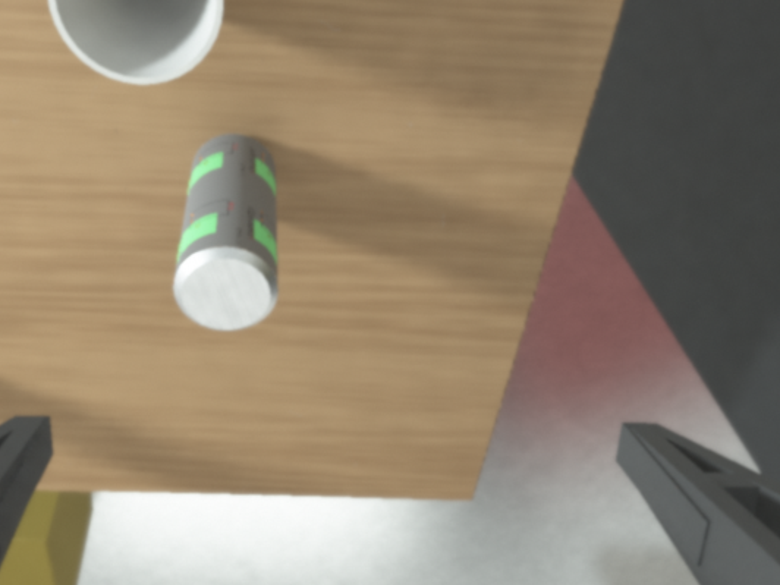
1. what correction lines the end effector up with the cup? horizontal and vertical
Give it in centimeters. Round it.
left: 8, up: 7
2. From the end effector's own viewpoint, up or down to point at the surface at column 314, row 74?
up
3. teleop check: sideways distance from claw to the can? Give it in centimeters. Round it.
left: 3
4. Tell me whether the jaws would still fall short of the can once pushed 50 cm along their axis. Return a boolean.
False
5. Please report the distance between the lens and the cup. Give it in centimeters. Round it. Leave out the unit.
43
